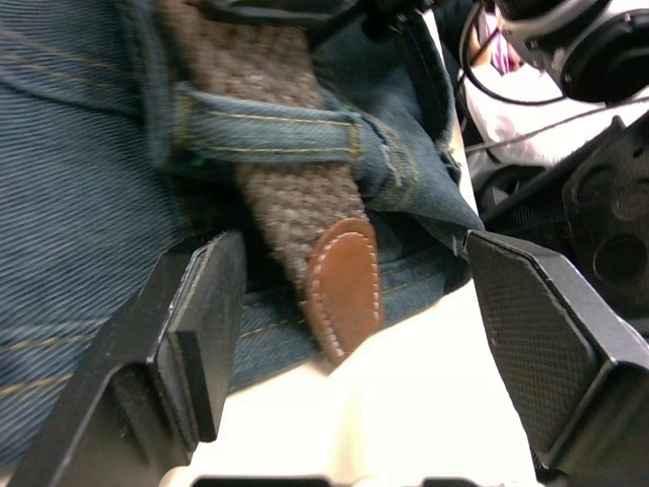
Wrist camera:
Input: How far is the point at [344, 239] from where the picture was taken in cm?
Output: 10.6 centimeters
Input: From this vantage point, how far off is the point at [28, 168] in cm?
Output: 7.6 centimeters
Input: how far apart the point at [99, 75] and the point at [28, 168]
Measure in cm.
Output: 2.7 centimeters
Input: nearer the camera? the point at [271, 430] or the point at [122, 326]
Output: the point at [122, 326]
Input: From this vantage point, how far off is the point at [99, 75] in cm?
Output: 8.9 centimeters
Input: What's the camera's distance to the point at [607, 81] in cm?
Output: 26.5 centimeters
